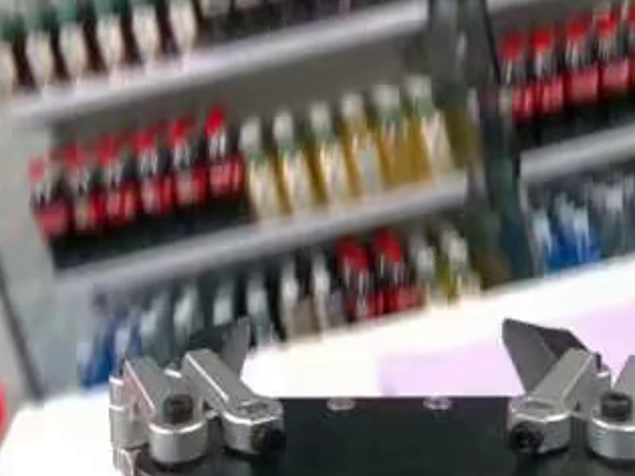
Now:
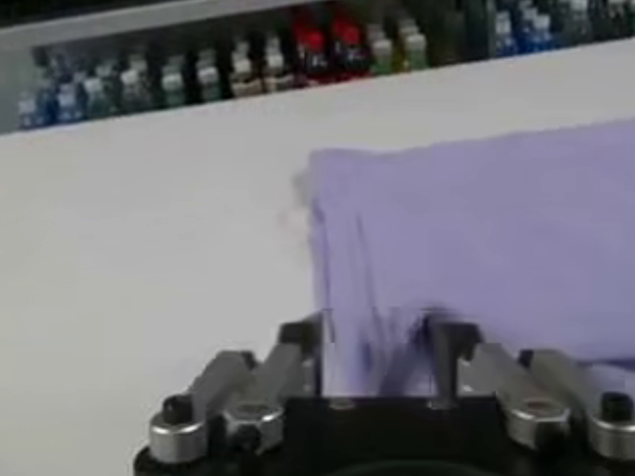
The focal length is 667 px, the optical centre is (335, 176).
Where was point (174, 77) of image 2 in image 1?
[225, 304]
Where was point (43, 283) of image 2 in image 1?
out of view
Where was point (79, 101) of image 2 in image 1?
[135, 339]
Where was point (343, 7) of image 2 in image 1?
[385, 224]
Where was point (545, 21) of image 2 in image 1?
[582, 214]
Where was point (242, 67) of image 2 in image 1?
[291, 292]
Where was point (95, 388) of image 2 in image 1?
out of view
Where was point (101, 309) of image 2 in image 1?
out of view
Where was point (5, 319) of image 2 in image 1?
out of view
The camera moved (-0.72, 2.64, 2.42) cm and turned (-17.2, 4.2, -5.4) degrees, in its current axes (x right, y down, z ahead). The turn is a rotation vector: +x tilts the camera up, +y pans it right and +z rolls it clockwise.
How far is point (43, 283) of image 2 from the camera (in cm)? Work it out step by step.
Match in image 1: out of view, so can't triangulate
Depth ≈ 35.1 cm
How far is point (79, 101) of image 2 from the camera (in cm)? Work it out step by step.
Match in image 1: (135, 339)
Lens distortion: small
Without the rotation = (135, 339) rotated by (17.2, -4.2, 5.4) degrees = (80, 115)
Shift in y = 115 - 101 = 14 px
Pixels from centre = 115 - 176 = -61 px
Depth = (focal length × move down - pixels from centre × move ahead) / shift = (667 × 2.64 - (-61) × 2.42) / 14 = (1760.88 - (-147.62)) / 14 = 1908.5 / 14 = 136.3 cm
